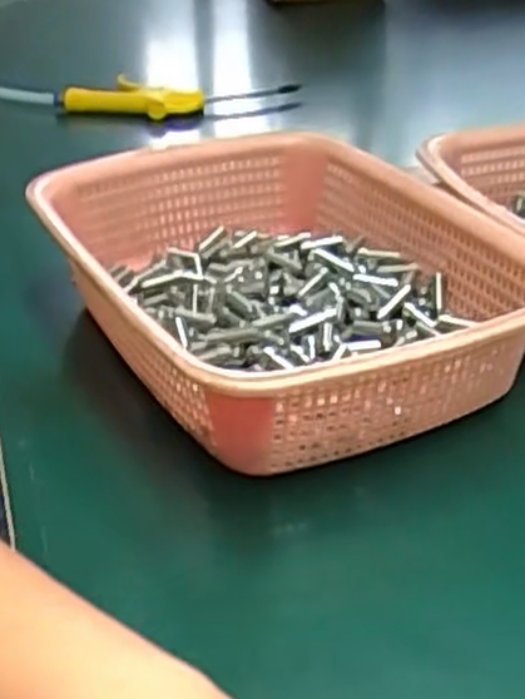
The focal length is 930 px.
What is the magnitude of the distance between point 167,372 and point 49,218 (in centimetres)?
15.7

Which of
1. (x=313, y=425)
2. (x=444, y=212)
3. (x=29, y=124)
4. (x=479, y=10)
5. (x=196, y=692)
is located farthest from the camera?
(x=479, y=10)

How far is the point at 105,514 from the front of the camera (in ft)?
1.444

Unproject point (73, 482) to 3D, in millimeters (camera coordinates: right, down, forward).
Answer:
(-93, 65, 453)

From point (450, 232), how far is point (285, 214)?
0.139m

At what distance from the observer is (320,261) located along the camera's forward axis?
1.873 ft

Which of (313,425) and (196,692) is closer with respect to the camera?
(196,692)

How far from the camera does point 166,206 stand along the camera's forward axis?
630mm

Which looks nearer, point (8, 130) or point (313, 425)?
point (313, 425)

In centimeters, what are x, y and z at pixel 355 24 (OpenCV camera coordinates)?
(13.4, -46.7, 136.4)

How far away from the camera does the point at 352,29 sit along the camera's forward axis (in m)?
1.360

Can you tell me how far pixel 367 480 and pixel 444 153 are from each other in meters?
0.285

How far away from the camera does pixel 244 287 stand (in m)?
0.535

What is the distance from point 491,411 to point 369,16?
1.017m

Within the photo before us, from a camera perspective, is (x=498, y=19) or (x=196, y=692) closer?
(x=196, y=692)

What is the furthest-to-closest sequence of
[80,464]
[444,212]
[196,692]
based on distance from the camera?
[444,212]
[80,464]
[196,692]

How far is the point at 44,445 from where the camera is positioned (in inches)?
18.58

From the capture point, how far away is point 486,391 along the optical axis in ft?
1.538

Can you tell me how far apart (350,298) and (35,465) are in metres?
0.195

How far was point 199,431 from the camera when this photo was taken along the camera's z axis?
0.435 metres

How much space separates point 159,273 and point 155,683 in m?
0.374

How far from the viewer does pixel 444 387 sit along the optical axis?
17.42 inches

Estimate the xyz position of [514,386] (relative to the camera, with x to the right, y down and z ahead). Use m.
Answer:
(0.134, 0.020, 0.489)
